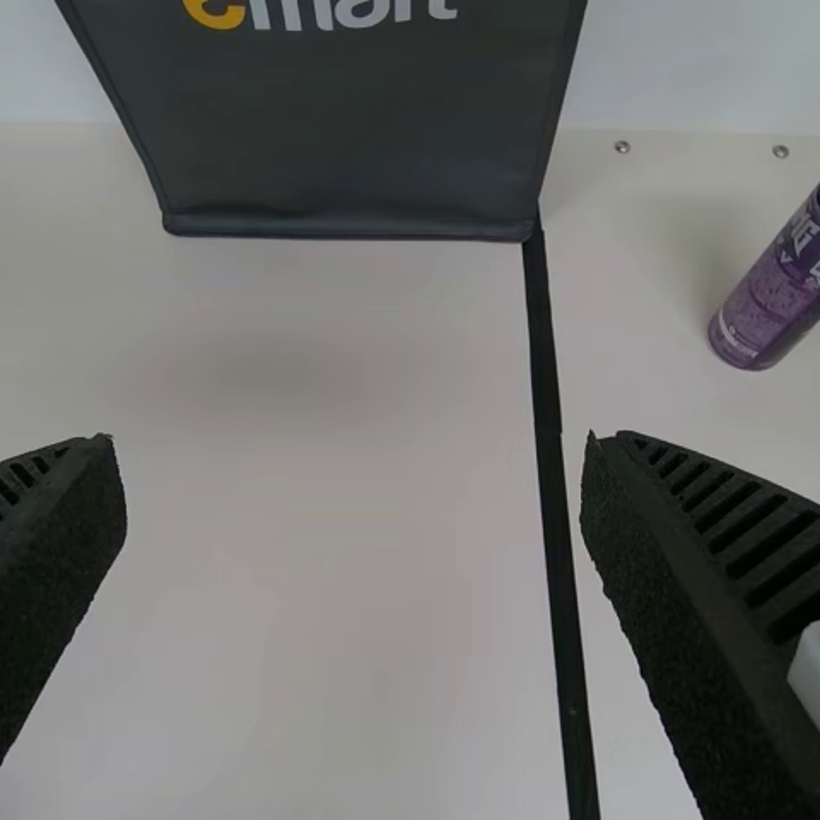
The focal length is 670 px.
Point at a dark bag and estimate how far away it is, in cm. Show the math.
Pixel: (284, 118)
Edge pixels: (122, 120), (556, 120)
Apparent span = 556 - 122 = 434 px
Real span: about 29.1 cm
Depth = focal length * real span / apparent span = 670 * 29.1 / 434 = 44.9 cm
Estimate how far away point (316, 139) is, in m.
0.46
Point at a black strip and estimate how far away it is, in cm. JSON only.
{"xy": [568, 661], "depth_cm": 40.6}
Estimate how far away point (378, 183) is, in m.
0.50
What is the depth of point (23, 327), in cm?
50.2
